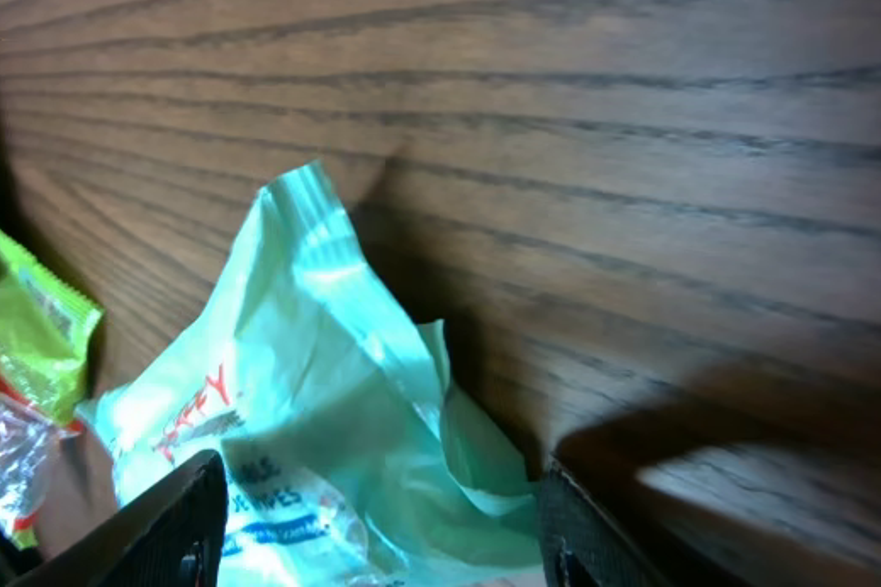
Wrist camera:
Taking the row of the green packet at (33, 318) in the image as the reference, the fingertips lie below it.
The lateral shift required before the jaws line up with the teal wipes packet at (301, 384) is 1.3 cm to the left.
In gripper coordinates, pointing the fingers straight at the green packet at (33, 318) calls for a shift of 14.4 cm to the left and 3.7 cm down.
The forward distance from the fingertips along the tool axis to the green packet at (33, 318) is 12.5 cm.
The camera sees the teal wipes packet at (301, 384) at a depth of 9.2 cm.
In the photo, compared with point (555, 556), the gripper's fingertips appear higher.
